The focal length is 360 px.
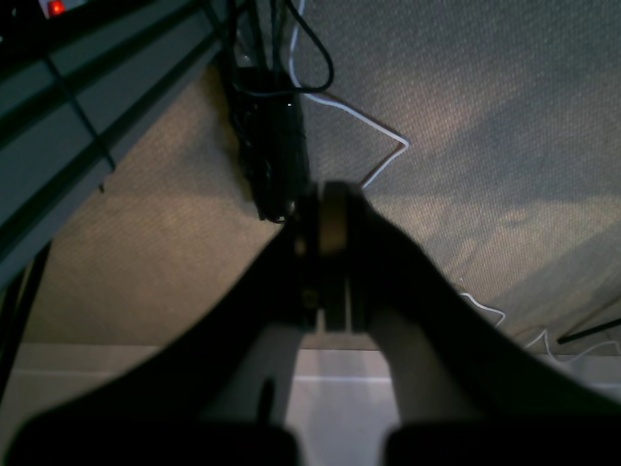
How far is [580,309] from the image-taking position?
0.921 metres

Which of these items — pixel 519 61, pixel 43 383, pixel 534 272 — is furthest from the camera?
pixel 43 383

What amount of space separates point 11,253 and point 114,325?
43.00 inches

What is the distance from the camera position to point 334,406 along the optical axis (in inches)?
40.42

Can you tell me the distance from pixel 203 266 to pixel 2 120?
78.2cm

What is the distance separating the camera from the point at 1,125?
14.1 centimetres

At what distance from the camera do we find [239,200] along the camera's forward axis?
29.81 inches

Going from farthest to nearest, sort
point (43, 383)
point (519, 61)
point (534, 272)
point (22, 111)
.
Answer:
point (43, 383) → point (534, 272) → point (519, 61) → point (22, 111)

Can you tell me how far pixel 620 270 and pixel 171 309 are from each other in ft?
3.873

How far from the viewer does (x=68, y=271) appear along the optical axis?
94.5cm

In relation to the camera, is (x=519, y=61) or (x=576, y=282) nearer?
(x=519, y=61)

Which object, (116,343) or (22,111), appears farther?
(116,343)

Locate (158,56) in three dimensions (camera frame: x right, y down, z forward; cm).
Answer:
(-10.4, -12.2, 25.3)

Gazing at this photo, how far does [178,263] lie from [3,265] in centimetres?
78.8

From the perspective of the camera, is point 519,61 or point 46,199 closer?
point 46,199

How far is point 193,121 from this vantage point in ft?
2.117

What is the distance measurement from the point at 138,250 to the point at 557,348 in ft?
4.086

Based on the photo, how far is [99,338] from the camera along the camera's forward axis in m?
1.149

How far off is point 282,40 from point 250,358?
21.50 inches

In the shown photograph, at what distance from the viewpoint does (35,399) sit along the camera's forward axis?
1123 mm

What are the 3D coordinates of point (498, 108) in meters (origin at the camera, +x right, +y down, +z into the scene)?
(0.316, -0.209, 0.571)

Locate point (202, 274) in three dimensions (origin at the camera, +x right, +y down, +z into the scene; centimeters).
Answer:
(-27.0, 10.6, 92.3)

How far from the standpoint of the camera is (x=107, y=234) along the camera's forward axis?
0.848 metres
